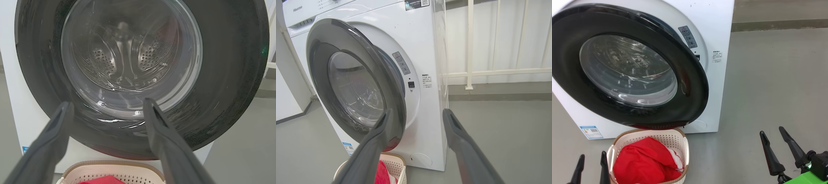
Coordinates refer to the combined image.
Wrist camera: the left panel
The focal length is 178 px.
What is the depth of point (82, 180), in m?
0.484
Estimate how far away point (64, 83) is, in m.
0.422
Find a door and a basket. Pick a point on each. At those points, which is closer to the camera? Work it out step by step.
Door: pixel (41, 39), depth ~ 37.4 cm
Basket: pixel (114, 166), depth ~ 50.0 cm
Compare the depths: 37.4 < 50.0
Answer: door
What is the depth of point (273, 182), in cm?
62.2
